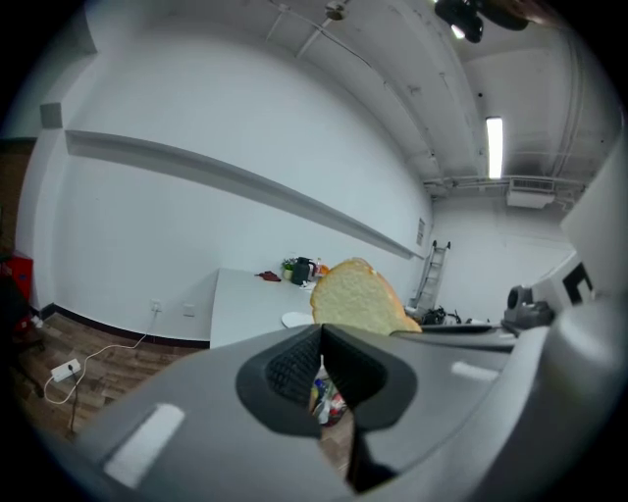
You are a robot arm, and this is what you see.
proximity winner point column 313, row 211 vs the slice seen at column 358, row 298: the slice seen at column 358, row 298
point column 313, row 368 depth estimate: 9.0 cm
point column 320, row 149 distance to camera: 115.5 cm
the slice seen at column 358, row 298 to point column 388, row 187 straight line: 210.3 cm
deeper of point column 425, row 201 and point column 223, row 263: point column 425, row 201
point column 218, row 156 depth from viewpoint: 73.7 cm
